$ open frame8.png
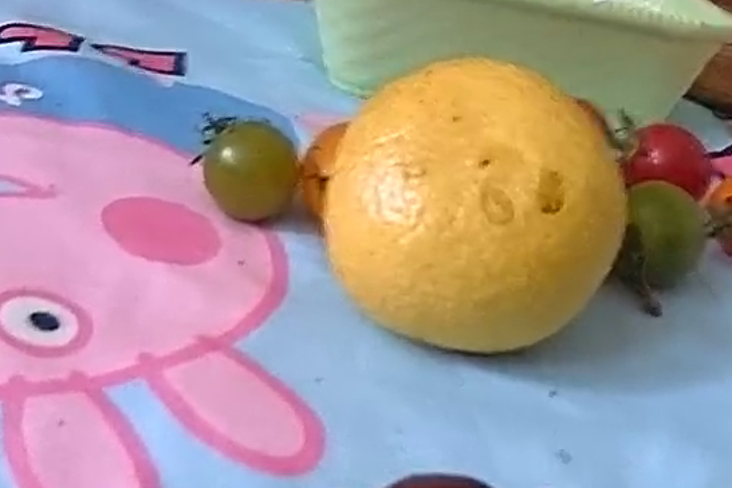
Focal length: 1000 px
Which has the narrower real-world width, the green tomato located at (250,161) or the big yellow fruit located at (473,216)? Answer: the green tomato
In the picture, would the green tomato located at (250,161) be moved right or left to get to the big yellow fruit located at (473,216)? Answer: right
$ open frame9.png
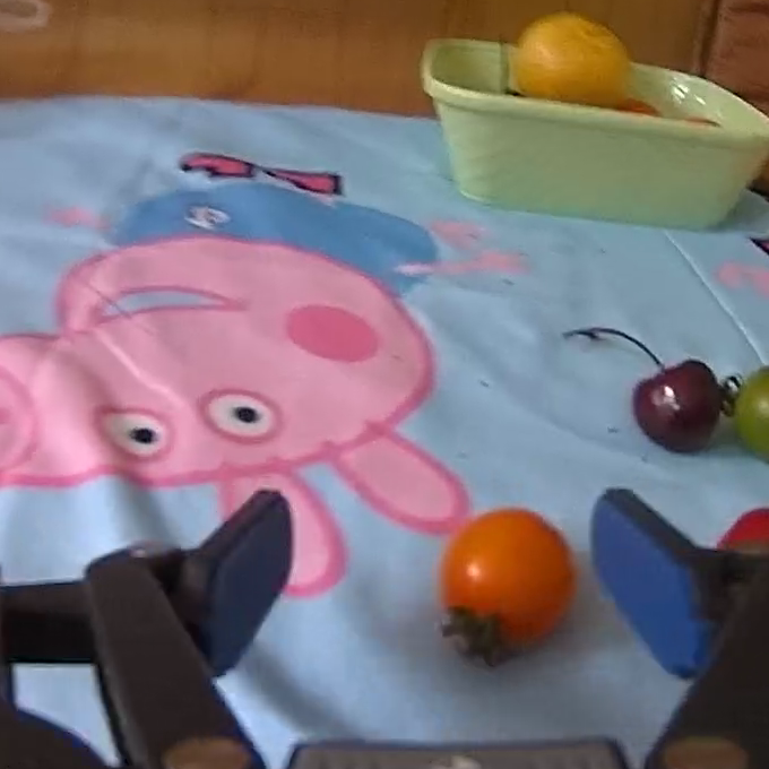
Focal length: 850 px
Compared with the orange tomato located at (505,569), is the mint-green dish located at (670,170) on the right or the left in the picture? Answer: right
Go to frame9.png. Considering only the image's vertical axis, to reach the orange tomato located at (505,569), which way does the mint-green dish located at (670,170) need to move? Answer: down
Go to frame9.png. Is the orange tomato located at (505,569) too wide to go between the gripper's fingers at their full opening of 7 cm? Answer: nope
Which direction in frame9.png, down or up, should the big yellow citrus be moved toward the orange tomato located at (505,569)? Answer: down
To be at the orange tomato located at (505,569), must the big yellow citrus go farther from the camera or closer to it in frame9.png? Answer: closer
